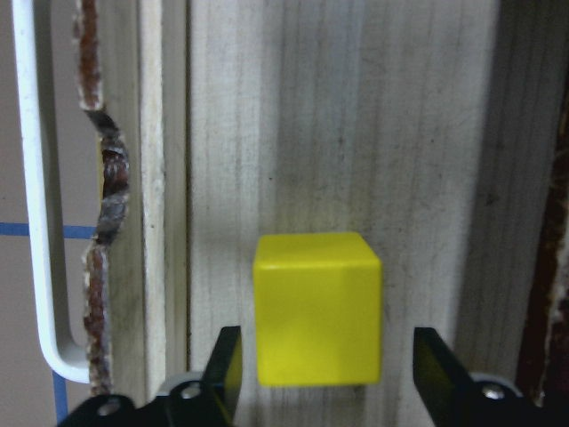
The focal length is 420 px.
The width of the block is 1.9 inches.
